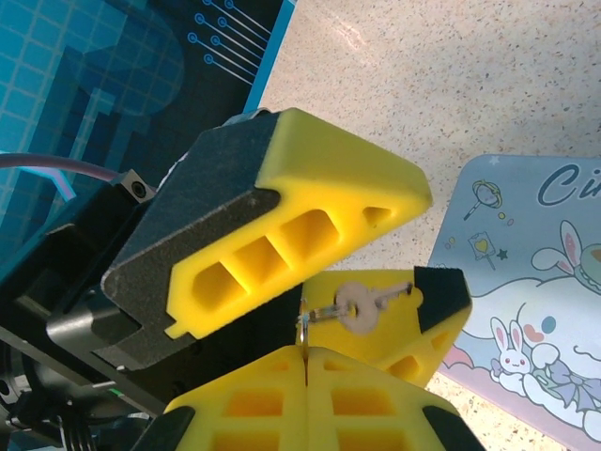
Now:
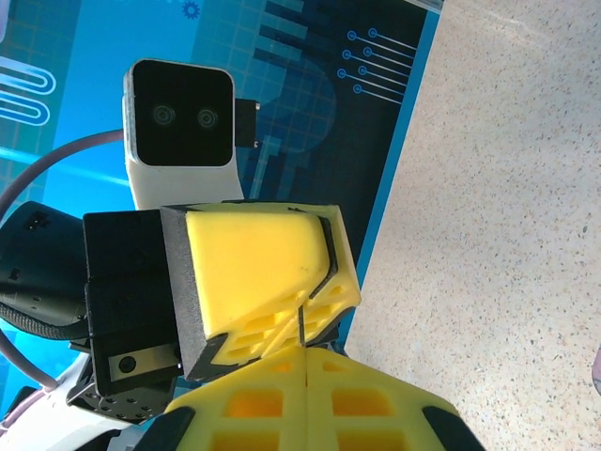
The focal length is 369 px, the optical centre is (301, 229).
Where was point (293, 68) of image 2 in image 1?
[136, 16]
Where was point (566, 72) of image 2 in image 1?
[396, 79]
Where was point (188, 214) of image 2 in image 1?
moved
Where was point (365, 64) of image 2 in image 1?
[219, 34]
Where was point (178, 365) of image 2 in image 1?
moved
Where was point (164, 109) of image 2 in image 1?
moved
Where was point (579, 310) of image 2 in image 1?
hidden
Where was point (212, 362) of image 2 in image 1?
moved
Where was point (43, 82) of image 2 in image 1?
out of view
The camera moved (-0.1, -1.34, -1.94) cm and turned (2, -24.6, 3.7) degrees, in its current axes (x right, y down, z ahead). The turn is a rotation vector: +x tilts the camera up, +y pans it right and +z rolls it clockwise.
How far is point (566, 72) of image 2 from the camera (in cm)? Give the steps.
Same point in image 1: (396, 79)
Lens distortion: small
Corrected for the turn = (396, 79) rotated by (-2, 24.6, -3.7) degrees = (583, 48)
Disparity in y = 48 - 72 = -24 px
Pixels from centre = 48 - 229 = -181 px
Depth = (focal length * move down - pixels from centre * move ahead) / disparity = (369 * (-1.34) - (-181) * (-1.94)) / (-24) = (-494.46 - 351.14) / (-24) = -845.6 / (-24) = 35.2 cm
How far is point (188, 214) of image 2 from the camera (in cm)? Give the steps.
Same point in image 1: it moved, so can't triangulate
Depth ~ 9.8 cm
